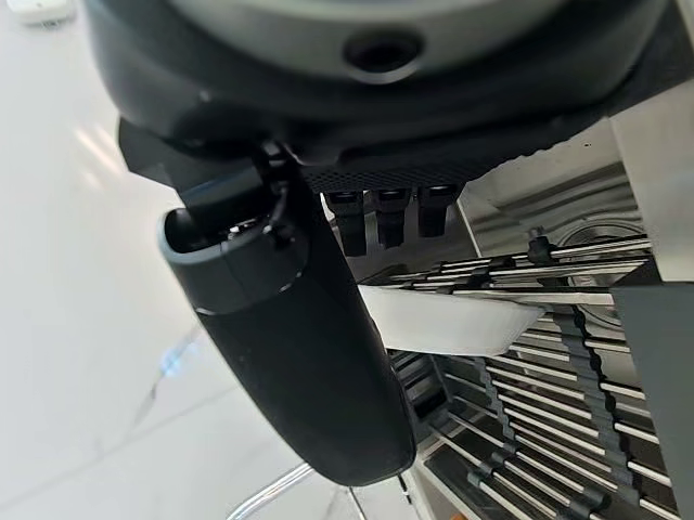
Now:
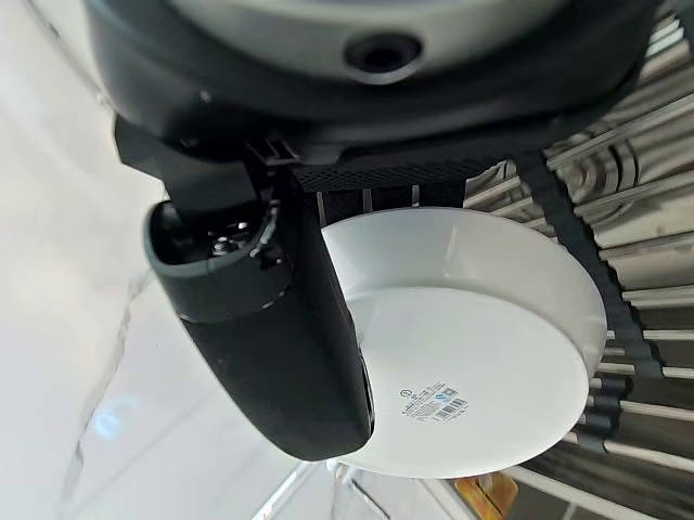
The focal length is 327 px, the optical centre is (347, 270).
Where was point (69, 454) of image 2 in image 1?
[145, 393]
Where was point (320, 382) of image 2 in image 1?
on the gripper
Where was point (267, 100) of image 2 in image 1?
on the gripper
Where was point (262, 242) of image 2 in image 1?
moved
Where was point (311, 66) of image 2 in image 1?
on the gripper
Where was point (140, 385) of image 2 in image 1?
[207, 354]
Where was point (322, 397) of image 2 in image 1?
on the gripper
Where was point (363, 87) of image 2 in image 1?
on the gripper
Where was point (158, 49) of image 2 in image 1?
on the gripper
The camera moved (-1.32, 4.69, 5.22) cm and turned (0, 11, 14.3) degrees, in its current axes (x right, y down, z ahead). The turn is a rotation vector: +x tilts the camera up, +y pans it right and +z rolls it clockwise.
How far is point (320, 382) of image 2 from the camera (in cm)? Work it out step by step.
Match in image 1: it moves with the camera, so can't triangulate
Estimated depth: about 7.1 cm
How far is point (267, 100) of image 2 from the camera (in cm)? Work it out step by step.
Match in image 1: it moves with the camera, so can't triangulate
Estimated depth: about 4.5 cm
